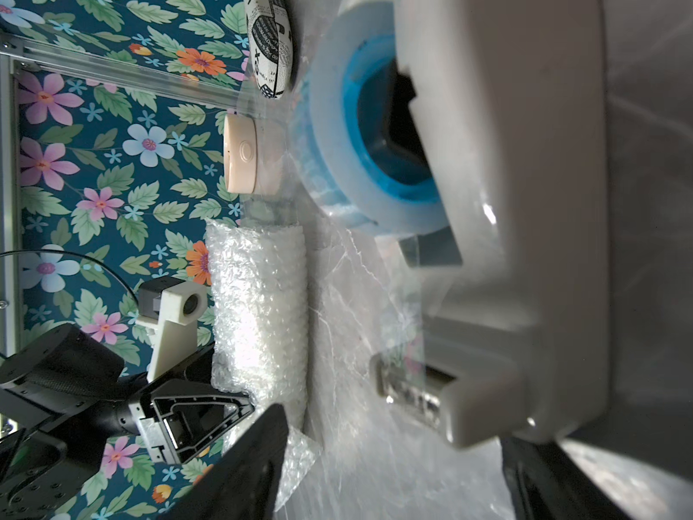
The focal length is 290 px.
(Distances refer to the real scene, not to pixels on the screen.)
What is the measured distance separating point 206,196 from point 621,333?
2.843 ft

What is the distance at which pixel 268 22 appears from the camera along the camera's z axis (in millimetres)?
273

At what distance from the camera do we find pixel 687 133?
0.051m

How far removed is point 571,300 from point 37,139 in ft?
3.100

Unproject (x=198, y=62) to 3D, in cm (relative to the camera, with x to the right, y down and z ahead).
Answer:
(-31.1, -39.5, 66.2)

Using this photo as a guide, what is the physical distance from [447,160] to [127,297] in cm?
86.6

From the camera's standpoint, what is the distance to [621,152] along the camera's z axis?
0.199 feet

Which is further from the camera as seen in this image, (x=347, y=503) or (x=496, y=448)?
(x=347, y=503)

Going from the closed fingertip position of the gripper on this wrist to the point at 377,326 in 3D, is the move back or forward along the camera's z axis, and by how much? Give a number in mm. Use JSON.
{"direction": "forward", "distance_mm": 70}

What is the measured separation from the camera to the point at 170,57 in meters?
0.656

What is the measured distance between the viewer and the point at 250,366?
0.256 meters

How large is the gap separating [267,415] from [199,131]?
0.847 m

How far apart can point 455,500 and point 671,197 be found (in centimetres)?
12.2

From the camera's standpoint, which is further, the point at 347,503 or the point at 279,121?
the point at 279,121

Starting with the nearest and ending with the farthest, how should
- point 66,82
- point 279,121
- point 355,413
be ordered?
point 355,413
point 279,121
point 66,82

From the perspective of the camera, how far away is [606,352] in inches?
2.43

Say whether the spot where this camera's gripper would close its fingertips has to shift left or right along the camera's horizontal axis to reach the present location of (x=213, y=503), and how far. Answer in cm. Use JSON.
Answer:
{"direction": "left", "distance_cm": 4.4}

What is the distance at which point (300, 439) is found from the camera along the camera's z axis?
26.0 centimetres

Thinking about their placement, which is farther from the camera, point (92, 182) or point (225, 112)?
point (225, 112)

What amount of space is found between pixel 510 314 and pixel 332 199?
45 millimetres

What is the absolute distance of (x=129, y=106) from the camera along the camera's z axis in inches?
28.84

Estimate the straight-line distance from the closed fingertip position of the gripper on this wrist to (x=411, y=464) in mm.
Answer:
66

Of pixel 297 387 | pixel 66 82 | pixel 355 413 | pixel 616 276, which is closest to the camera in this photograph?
pixel 616 276

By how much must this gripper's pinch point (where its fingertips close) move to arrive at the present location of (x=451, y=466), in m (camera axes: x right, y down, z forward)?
(0.030, 0.030, 0.020)

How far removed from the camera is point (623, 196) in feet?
0.199

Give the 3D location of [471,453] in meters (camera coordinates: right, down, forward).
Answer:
(0.048, 0.068, 0.106)

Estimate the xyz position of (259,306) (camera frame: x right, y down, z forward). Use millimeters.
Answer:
(-65, 33, 238)
